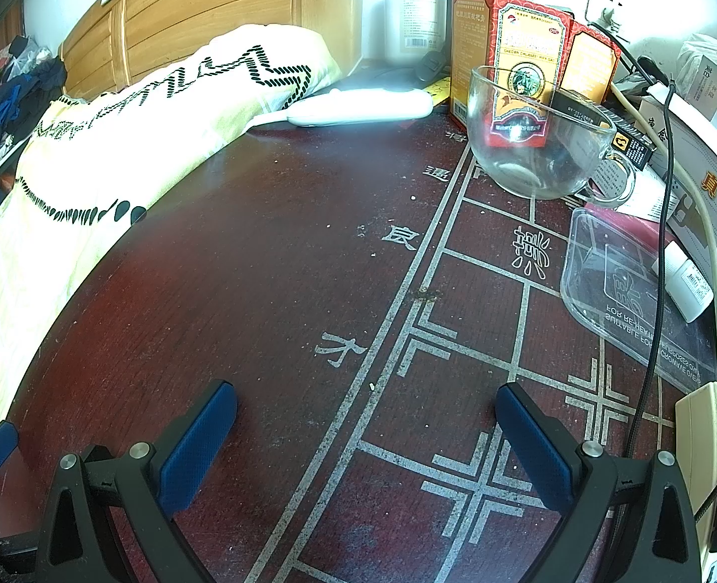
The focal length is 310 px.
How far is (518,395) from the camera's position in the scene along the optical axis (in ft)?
0.32

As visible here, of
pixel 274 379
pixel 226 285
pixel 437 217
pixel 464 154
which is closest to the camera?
pixel 274 379

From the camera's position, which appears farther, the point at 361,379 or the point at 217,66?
the point at 217,66

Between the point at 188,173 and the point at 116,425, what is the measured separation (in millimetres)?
214

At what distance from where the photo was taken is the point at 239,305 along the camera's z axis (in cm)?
15.0

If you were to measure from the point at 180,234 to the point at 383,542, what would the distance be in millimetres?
210

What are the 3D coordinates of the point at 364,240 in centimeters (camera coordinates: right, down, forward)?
(0.3, -2.9, 17.6)

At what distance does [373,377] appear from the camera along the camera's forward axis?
0.420 ft

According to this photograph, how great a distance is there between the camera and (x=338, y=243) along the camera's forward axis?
0.17m

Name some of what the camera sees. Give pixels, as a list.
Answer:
- glass cup (544, 140)
- clear plastic lid (629, 294)

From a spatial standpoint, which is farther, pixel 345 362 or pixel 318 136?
pixel 318 136

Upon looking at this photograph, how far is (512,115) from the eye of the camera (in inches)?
5.87

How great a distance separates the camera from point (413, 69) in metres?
0.29

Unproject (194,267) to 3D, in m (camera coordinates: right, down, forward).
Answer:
(-0.098, -0.015, 0.167)

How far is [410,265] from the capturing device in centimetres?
16.5

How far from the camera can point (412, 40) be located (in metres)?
0.33

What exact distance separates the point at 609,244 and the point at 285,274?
0.23 m

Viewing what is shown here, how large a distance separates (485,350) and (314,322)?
81 millimetres
